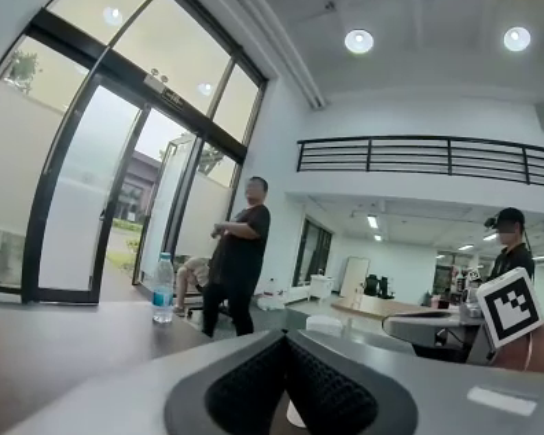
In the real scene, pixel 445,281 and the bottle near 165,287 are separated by 7.40m, point to point.
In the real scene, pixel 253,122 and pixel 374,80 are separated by 2.83m, point to point.
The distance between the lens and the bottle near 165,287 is 0.58m.
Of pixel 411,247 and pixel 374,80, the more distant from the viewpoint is pixel 411,247.
